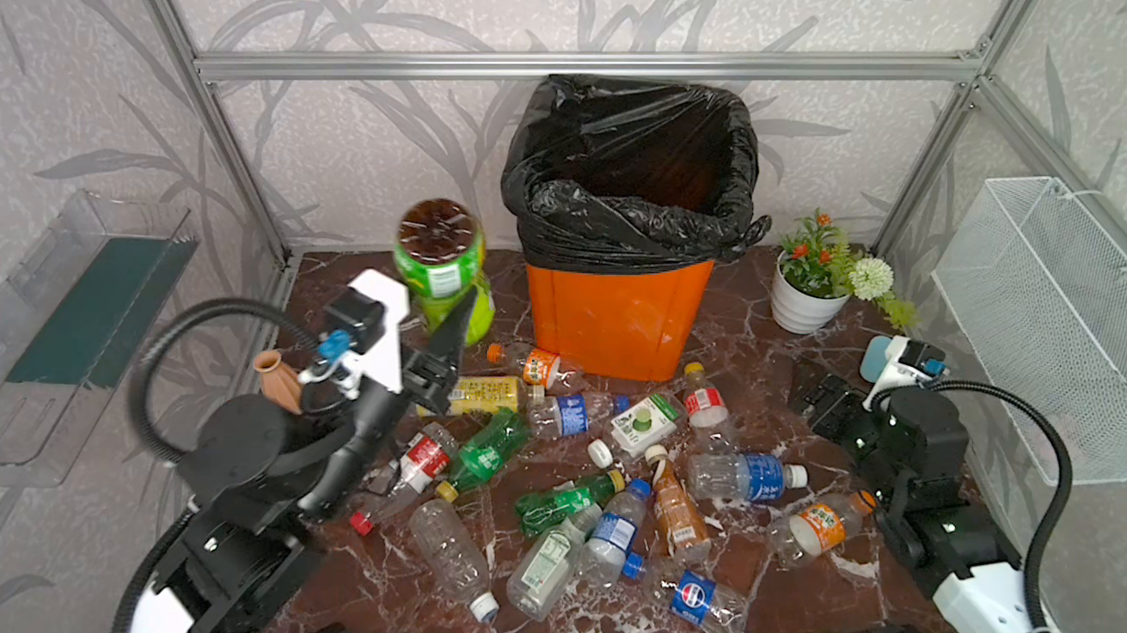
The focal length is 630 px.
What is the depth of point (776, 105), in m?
1.040
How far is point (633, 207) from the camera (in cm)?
72.9
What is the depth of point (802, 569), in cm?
84.6
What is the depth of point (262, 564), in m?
0.416
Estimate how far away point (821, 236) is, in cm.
102.1
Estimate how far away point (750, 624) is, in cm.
80.7
